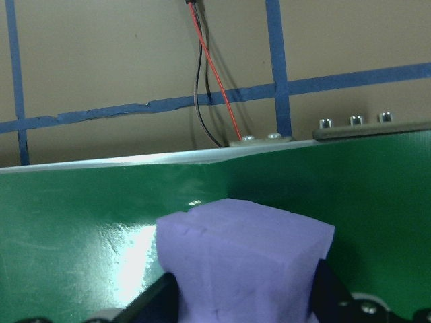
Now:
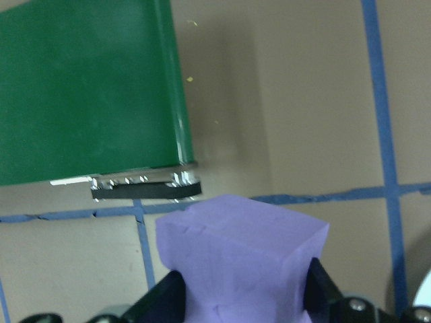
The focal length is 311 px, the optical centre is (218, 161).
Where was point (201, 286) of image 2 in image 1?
moved
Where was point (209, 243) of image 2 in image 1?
moved
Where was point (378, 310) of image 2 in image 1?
on the gripper
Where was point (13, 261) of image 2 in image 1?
out of view
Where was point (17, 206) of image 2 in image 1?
out of view
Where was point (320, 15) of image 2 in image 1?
out of view
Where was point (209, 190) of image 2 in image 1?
out of view
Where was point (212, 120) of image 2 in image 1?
out of view
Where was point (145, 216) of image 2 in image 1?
out of view
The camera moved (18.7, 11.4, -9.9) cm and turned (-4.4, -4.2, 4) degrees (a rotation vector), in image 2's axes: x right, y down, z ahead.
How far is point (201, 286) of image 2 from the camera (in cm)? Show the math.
Same point in image 1: it moved, so can't triangulate
Depth by eye ≈ 13.8 cm
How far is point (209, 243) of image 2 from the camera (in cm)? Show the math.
Same point in image 1: it moved, so can't triangulate
Depth by eye ≈ 13.2 cm
